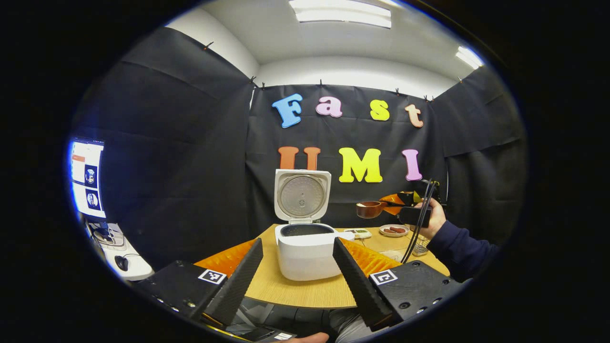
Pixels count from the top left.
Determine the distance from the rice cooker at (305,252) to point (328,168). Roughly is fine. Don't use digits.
eighty-six centimetres
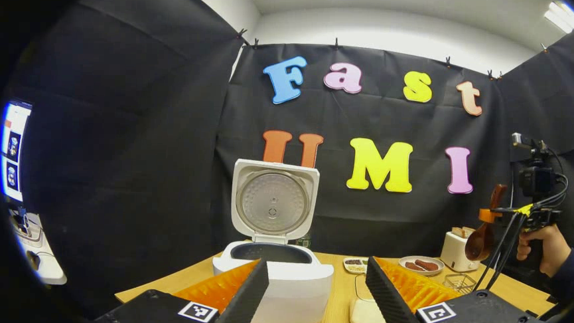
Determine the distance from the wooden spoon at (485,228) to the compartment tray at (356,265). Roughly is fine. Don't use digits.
fifty-five centimetres
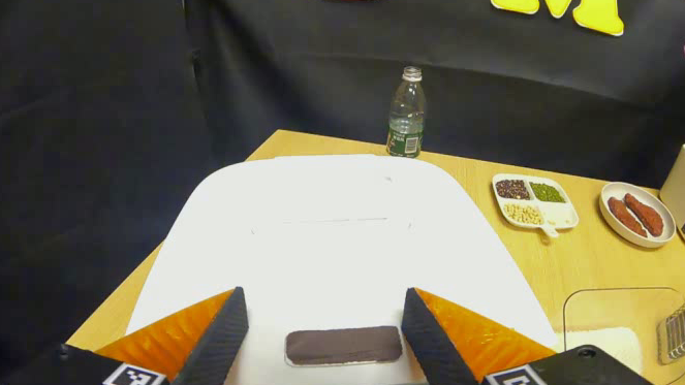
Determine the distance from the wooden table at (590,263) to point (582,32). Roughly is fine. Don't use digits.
fifty-seven centimetres
